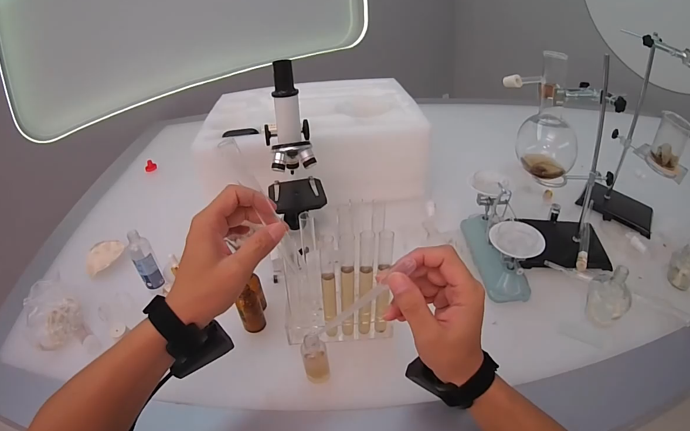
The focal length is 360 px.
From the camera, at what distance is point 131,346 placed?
0.244 m

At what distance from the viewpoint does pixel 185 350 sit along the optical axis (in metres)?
0.281

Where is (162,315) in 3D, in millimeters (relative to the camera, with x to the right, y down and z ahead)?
(-154, 85, 269)

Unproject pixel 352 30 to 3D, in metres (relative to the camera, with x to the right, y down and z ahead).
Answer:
(0.039, -0.944, 1.668)

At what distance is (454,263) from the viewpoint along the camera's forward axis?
0.286 meters

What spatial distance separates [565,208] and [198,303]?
2.302 ft

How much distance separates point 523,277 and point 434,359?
0.912 ft

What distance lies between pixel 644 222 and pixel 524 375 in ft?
1.632

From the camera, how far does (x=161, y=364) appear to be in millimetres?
260

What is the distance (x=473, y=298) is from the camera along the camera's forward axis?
0.279m

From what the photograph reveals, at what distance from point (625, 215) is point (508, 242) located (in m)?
0.412

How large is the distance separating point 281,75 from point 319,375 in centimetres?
38.7

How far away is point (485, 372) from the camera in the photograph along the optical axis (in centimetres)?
29.3

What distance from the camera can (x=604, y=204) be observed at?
64.3 centimetres

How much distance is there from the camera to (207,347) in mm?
304

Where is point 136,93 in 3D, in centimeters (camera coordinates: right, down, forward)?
(-83.9, -49.2, 122.0)

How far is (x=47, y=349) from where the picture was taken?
375mm
